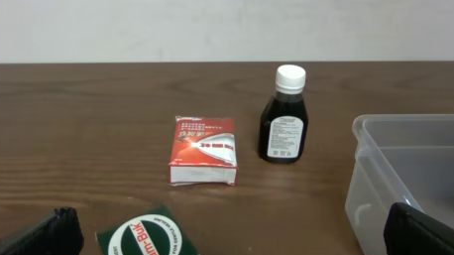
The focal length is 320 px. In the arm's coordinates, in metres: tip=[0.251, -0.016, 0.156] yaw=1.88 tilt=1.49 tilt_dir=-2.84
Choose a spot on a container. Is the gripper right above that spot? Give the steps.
Container: pixel (422, 153)
Spot straight below the gripper: below the picture
Gap right in the picture ≈ 0.183 m
Gap up in the picture ≈ 0.161 m
Picture right, in the arm's axes = (cos(yaw), sin(yaw)) = (cos(1.88), sin(1.88)) = (-0.304, 0.953)
Picture up, in the arm's axes = (-sin(yaw), cos(yaw)) = (-0.953, -0.304)
Move = gap right × picture right + gap up × picture up = 0.183 × (-0.304, 0.953) + 0.161 × (-0.953, -0.304) = (-0.209, 0.125) m
Target = tip + move = (0.251, -0.016) + (-0.209, 0.125) = (0.042, 0.109) m
Distance to move = √((-0.209)² + 0.125²) = 0.244 m
Lined up (within 0.02 m)? 0.244 ≥ 0.02, so no
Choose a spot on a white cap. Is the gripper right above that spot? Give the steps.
White cap: pixel (289, 73)
Spot straight below the gripper: below the picture
Gap right in the picture ≈ 0.068 m
Gap up in the picture ≈ 0.233 m
Picture right, in the arm's axes = (cos(yaw), sin(yaw)) = (cos(1.88), sin(1.88)) = (-0.304, 0.953)
Picture up, in the arm's axes = (-sin(yaw), cos(yaw)) = (-0.953, -0.304)
Move = gap right × picture right + gap up × picture up = 0.068 × (-0.304, 0.953) + 0.233 × (-0.953, -0.304) = (-0.243, -0.006) m
Target = tip + move = (0.251, -0.016) + (-0.243, -0.006) = (0.008, -0.022) m
Distance to move = √((-0.243)² + (-0.006)²) = 0.243 m
Lined up (within 0.02 m)? 0.243 ≥ 0.02, so no
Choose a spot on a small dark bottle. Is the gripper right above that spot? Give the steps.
Small dark bottle: pixel (283, 117)
Spot straight below the gripper: below the picture
Gap right in the picture ≈ 0.067 m
Gap up in the picture ≈ 0.223 m
Picture right, in the arm's axes = (cos(yaw), sin(yaw)) = (cos(1.88), sin(1.88)) = (-0.304, 0.953)
Picture up, in the arm's axes = (-sin(yaw), cos(yaw)) = (-0.953, -0.304)
Move = gap right × picture right + gap up × picture up = 0.067 × (-0.304, 0.953) + 0.223 × (-0.953, -0.304) = (-0.233, -0.004) m
Target = tip + move = (0.251, -0.016) + (-0.233, -0.004) = (0.018, -0.020) m
Distance to move = √((-0.233)² + (-0.004)²) = 0.233 m
Lined up (within 0.02 m)? 0.233 ≥ 0.02, so no
